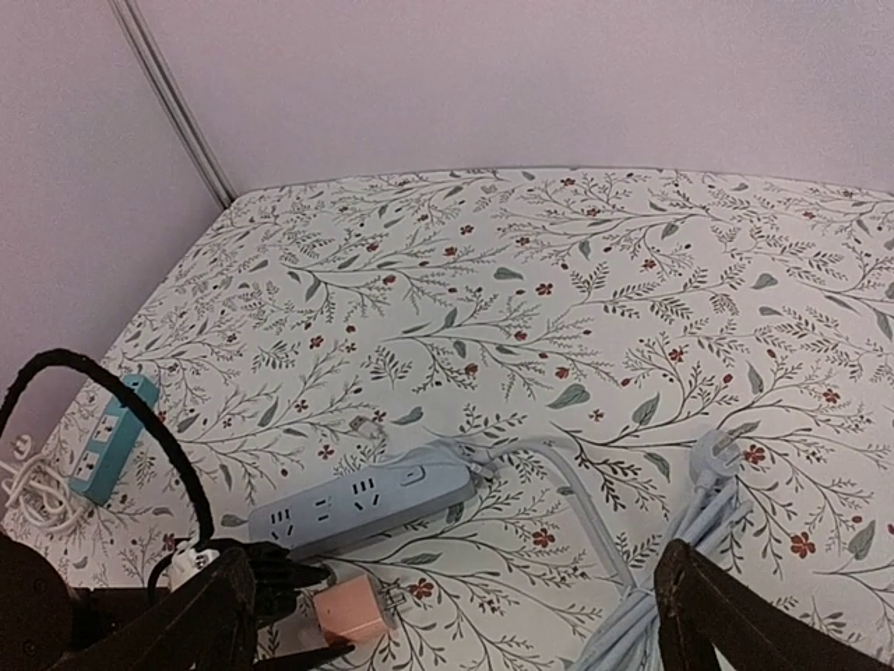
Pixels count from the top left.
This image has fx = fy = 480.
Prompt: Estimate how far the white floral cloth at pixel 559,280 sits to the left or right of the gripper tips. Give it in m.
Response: right by 0.108 metres

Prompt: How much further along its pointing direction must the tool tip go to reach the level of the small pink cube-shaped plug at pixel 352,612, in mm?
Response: approx. 102 millimetres

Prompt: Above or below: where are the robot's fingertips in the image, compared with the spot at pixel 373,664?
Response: above

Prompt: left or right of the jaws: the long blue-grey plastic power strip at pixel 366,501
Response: left

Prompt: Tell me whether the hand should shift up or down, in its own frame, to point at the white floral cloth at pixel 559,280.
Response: down

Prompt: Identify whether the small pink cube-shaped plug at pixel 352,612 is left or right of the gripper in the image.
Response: left

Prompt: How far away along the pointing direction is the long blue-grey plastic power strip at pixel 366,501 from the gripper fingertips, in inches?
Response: approx. 6.9 inches

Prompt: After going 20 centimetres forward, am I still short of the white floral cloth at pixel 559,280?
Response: yes

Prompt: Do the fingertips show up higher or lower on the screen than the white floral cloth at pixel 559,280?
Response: lower

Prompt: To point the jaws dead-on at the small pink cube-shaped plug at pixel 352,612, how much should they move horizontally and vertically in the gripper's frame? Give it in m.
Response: left by 0.061 metres, down by 0.184 metres

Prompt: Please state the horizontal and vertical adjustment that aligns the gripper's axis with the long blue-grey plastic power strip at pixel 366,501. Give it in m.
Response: left by 0.057 metres, down by 0.151 metres

